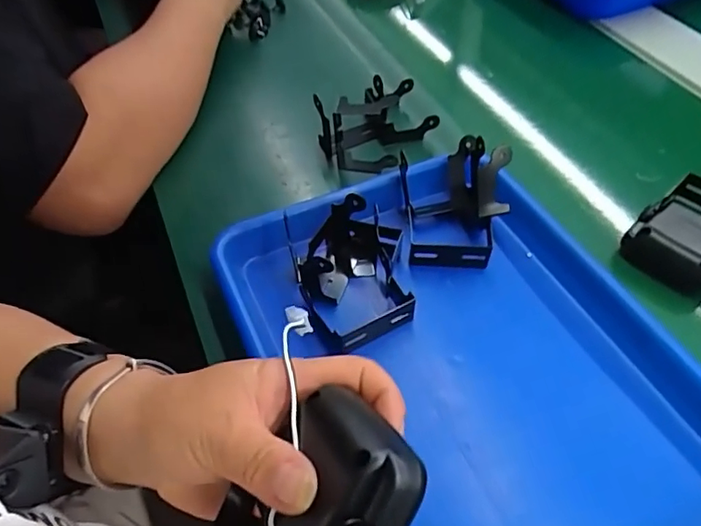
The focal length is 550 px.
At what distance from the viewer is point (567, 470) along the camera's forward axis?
32.9 centimetres

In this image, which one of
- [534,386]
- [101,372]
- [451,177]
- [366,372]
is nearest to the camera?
[366,372]

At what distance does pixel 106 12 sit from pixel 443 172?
25.37 inches

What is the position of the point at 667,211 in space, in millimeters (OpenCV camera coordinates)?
(246, -40, 427)

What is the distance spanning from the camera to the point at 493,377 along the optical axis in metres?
0.365

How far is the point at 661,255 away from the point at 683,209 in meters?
0.042

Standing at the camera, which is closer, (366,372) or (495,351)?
(366,372)

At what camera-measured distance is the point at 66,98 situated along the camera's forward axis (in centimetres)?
44.2

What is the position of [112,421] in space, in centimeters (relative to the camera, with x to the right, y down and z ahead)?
(-11.1, 7.4, 25.5)

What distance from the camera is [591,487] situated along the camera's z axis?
0.322 meters

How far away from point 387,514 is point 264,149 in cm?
41.2

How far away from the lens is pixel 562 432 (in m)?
0.342

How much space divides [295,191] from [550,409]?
0.891 feet

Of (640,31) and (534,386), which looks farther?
(640,31)

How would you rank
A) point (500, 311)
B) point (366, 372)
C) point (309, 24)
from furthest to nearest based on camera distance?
point (309, 24) → point (500, 311) → point (366, 372)

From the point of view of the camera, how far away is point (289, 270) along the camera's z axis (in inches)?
17.23

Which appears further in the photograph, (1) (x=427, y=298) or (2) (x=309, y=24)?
(2) (x=309, y=24)

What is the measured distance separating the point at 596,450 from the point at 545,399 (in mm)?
41

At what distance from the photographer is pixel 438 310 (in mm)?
409

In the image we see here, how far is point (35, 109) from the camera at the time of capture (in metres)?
0.451

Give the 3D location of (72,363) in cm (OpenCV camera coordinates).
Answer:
(-14.2, 5.1, 27.9)

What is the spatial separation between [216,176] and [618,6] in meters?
0.503

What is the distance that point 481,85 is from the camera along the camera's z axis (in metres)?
1.440
